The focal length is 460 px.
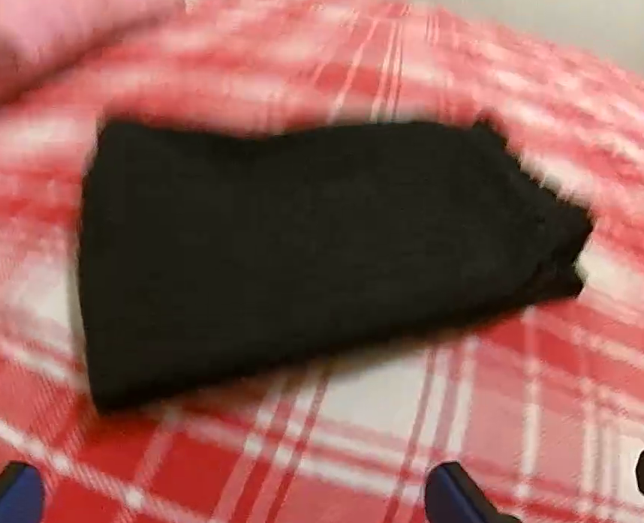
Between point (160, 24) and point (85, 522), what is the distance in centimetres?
79.4

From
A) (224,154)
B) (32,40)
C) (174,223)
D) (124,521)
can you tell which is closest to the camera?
(124,521)

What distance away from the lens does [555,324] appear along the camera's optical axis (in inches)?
10.31

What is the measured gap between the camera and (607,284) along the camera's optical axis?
12.10 inches

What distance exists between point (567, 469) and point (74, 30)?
653 millimetres

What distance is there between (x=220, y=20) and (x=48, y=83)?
14.74 inches

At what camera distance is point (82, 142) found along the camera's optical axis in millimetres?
348

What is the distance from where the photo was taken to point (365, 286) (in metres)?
0.22

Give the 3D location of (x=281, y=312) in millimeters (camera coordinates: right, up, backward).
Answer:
(-18, -22, -201)

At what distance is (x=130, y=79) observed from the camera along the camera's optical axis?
479 mm

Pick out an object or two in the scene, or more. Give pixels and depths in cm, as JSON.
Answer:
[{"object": "folded pants", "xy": [305, 259], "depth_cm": 22.7}]

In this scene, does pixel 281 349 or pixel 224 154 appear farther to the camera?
pixel 224 154

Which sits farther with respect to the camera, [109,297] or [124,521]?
[109,297]

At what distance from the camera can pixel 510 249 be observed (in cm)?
25.6

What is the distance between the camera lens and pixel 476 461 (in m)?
0.19

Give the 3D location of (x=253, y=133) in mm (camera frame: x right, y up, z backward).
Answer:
(-43, 87, -301)

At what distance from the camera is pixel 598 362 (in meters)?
0.24

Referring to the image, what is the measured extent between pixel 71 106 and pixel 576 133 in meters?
0.62
